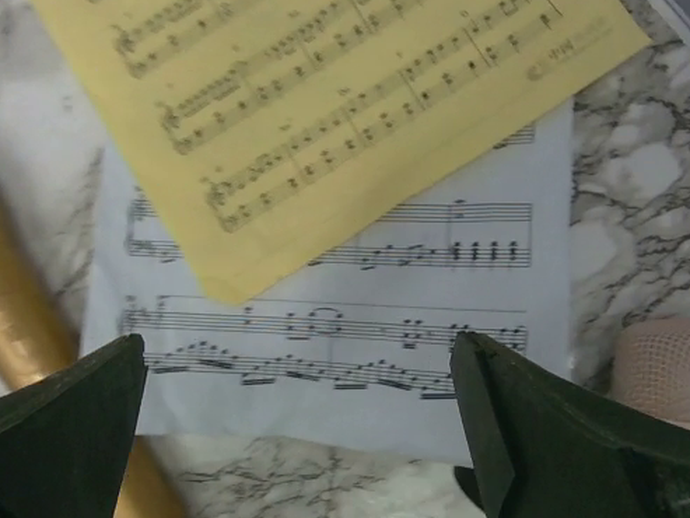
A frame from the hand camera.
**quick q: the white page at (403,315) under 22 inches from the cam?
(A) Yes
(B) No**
(A) Yes

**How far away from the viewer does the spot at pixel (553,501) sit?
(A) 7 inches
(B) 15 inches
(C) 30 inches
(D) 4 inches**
(D) 4 inches

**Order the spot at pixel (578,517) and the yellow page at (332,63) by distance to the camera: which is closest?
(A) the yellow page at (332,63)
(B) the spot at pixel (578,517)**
(B) the spot at pixel (578,517)

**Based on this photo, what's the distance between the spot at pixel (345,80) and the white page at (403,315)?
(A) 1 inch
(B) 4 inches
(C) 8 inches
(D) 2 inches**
(B) 4 inches

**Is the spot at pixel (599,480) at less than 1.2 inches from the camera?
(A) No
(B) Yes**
(A) No

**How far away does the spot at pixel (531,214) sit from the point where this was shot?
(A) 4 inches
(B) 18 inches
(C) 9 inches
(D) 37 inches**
(C) 9 inches

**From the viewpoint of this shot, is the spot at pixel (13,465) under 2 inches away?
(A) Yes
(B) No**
(B) No

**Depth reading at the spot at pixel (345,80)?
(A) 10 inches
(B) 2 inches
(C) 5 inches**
(A) 10 inches

